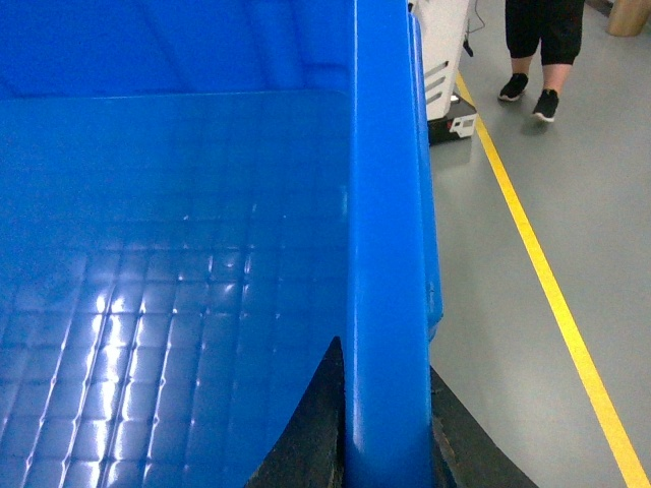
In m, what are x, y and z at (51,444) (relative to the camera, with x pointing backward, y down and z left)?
(-0.228, 0.109, 0.159)

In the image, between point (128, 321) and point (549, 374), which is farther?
point (549, 374)

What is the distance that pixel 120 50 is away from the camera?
263 mm

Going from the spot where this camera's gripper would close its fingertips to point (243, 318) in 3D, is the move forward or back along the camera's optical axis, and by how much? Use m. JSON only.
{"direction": "forward", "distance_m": 0.141}

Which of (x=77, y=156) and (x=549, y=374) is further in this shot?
(x=549, y=374)

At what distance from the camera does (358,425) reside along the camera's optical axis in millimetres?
70

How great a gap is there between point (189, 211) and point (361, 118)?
210 mm

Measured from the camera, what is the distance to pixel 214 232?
0.27 meters

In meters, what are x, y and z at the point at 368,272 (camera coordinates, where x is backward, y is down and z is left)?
(-0.082, 0.004, -0.007)

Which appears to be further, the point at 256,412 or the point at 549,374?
the point at 549,374

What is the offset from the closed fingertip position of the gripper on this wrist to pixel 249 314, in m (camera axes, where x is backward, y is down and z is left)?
(-0.142, 0.015, 0.059)

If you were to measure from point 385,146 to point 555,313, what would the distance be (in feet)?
4.59

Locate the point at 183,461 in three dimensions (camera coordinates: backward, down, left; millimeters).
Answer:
(-218, 113, 80)

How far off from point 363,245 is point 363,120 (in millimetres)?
32

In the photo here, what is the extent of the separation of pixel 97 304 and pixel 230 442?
12.4cm

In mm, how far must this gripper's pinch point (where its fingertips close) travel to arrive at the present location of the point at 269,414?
145

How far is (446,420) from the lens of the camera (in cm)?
7.2

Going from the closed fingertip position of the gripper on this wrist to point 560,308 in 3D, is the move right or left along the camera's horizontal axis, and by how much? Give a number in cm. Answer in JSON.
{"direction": "right", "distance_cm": 72.4}

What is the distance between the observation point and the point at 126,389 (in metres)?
0.23

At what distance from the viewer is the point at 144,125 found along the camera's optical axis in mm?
301

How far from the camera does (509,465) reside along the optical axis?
0.06 meters

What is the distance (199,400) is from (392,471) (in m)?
0.19

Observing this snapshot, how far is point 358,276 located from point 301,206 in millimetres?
188

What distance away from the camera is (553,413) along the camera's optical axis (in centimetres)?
113.9

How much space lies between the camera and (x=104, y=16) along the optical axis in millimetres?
248
